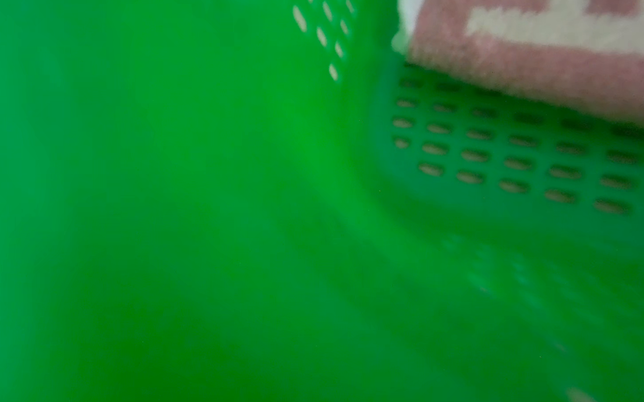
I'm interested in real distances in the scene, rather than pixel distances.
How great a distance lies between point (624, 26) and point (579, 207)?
0.145 ft

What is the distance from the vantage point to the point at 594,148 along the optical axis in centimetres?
9.6

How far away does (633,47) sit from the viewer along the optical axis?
72 millimetres

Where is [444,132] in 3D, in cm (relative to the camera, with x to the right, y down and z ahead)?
(3.9, -2.1, 10.2)

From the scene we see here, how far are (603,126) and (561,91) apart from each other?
3.0 cm

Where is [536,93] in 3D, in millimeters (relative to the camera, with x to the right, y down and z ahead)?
(53, -25, 80)

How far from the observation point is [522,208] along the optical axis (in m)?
0.097

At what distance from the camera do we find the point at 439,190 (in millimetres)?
101

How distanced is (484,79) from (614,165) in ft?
0.150

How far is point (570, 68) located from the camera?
2.95 inches

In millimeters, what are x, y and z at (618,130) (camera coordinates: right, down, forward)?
(83, -19, 95)

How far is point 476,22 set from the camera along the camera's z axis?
0.078 m

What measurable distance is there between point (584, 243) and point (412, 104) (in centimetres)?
6.0

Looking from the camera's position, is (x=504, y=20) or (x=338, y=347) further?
(x=504, y=20)

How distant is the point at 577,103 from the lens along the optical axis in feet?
0.259

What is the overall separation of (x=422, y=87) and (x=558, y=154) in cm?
4.3

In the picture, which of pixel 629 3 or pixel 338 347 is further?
pixel 629 3

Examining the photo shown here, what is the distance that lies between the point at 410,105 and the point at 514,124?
3.1cm

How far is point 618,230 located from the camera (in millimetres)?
93

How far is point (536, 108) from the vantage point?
3.88 inches
